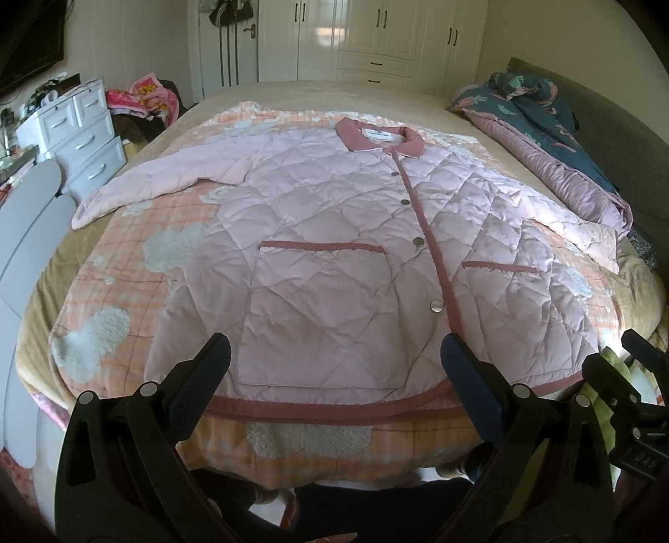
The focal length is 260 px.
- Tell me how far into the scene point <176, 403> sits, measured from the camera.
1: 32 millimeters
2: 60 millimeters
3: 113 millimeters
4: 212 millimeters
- 2
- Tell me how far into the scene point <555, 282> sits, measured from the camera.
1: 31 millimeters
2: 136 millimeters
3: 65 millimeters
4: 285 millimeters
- 4
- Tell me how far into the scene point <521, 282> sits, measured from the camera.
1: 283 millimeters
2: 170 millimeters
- 1
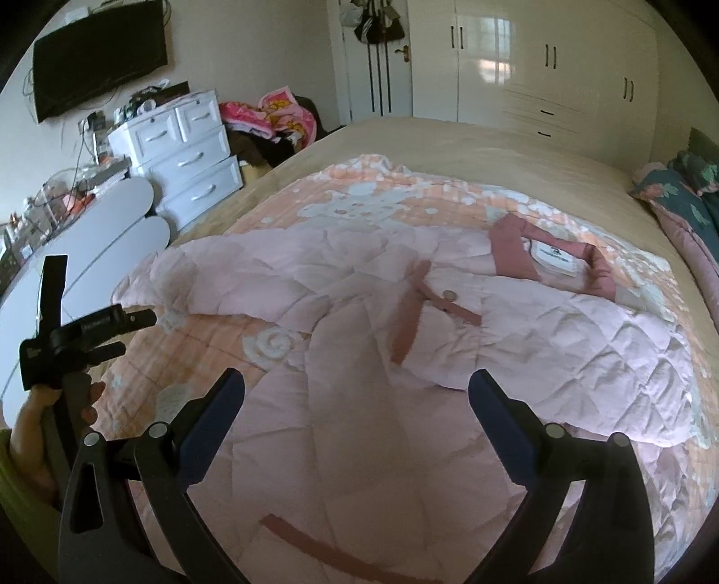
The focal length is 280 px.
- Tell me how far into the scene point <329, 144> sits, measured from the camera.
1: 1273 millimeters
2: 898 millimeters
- 2
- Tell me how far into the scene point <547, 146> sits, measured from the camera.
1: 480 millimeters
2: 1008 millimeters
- 2
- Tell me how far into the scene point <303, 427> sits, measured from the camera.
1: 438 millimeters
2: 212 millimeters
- 2
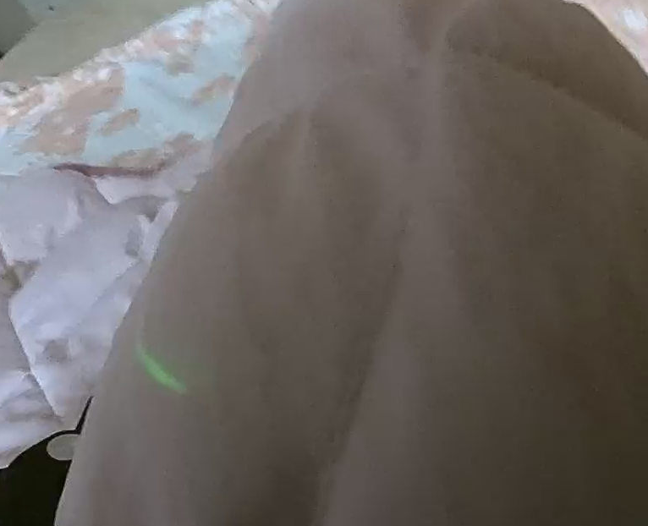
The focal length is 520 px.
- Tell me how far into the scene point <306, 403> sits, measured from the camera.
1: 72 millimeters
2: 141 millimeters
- 1
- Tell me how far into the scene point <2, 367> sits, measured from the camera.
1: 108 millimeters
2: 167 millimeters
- 2
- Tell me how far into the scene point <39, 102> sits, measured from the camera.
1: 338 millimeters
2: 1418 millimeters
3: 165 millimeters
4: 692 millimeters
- 4
